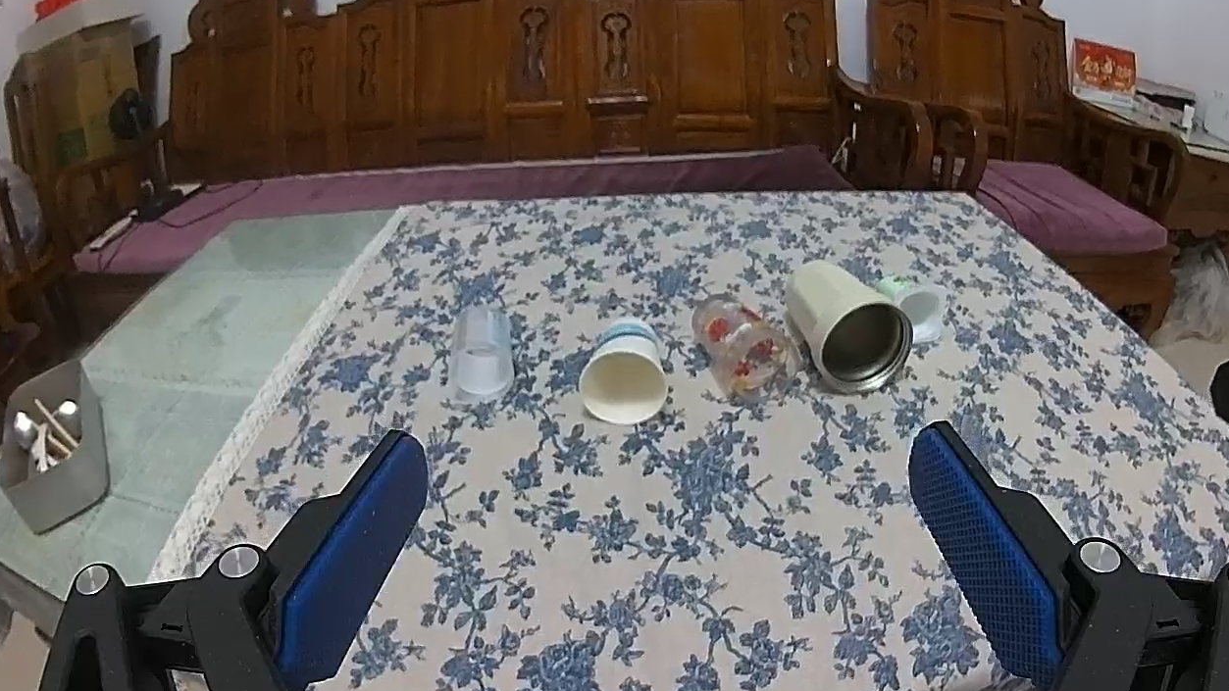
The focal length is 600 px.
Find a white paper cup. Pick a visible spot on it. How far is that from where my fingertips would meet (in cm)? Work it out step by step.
Where the fingertips would meet: at (669, 419), depth ~ 13.1 cm
White paper cup: at (624, 385), depth ~ 47.7 cm
Ahead = object depth - fingertip depth = 47.7 - 13.1 = 34.6 cm
Right of the fingertips ~ -3.7 cm
Down from the fingertips ~ 6.4 cm
Total distance = sqrt(ahead**2 + right**2 + down**2) = sqrt(34.6**2 + (-3.7)**2 + 6.4**2) = 35.4 cm
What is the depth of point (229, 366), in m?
0.53
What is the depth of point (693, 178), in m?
1.36
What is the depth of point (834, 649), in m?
0.29
